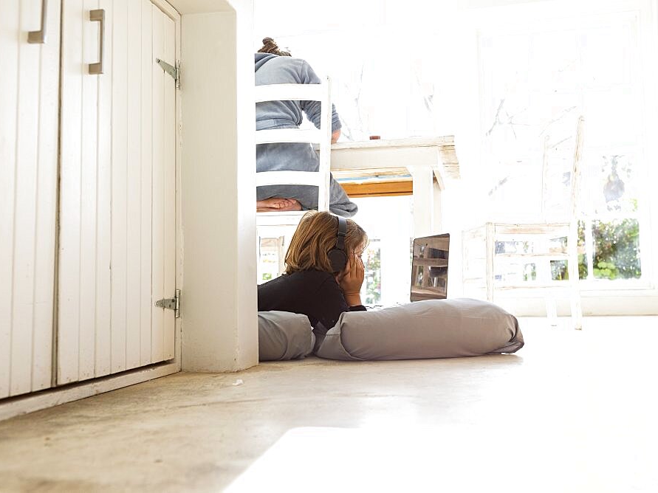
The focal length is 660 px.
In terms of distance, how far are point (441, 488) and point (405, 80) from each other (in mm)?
4694

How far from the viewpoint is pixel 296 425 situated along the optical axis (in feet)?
3.44

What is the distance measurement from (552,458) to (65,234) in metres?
0.95

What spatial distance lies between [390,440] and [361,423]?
126mm

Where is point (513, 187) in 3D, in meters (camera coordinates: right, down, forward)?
(1.36, -0.43, 4.82)

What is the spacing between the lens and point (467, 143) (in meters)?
4.83

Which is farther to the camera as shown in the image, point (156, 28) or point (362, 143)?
point (362, 143)

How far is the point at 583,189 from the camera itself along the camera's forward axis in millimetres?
4708

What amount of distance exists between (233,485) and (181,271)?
1.09m

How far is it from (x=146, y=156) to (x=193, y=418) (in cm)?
74

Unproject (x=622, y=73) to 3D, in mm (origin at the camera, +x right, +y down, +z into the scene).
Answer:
(2115, -1249, 4727)

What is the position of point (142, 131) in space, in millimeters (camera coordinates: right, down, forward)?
(-451, -277, 1583)

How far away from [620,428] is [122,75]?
1243mm

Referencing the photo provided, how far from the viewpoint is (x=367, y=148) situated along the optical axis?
111 inches

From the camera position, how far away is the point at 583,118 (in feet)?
10.7

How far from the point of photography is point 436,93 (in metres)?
5.04

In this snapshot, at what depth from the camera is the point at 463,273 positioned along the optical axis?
360 centimetres

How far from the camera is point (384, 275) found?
16.4 ft

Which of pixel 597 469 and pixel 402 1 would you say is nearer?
pixel 597 469

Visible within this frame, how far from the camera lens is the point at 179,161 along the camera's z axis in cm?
179

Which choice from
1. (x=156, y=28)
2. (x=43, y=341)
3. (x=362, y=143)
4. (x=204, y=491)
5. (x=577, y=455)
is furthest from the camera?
(x=362, y=143)

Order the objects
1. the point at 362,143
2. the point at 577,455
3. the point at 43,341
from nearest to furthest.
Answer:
the point at 577,455 → the point at 43,341 → the point at 362,143

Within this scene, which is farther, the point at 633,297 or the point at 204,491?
the point at 633,297
